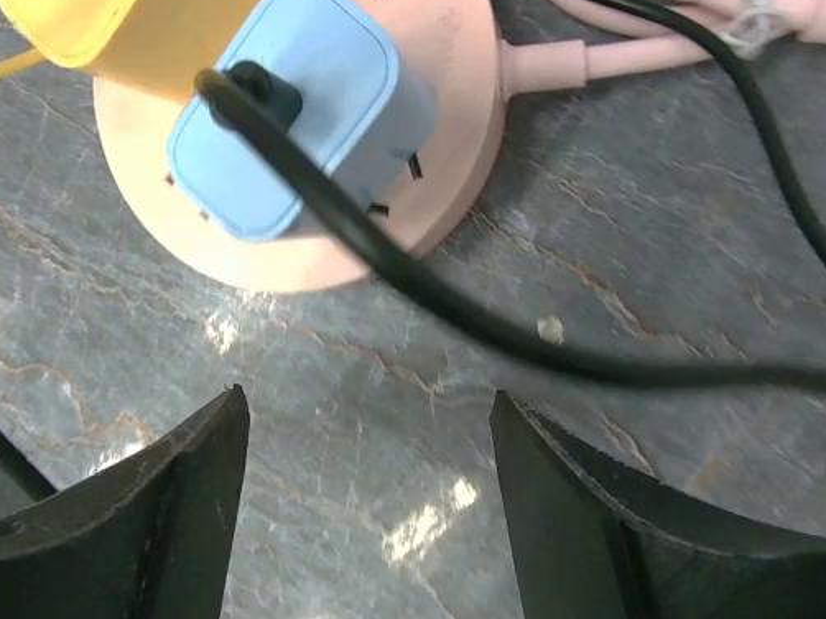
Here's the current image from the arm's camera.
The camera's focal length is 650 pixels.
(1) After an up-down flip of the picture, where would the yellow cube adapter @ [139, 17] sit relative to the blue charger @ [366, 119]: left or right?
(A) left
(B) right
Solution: (A) left
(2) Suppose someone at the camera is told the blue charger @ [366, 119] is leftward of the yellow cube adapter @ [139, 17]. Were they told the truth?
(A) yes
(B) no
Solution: (B) no
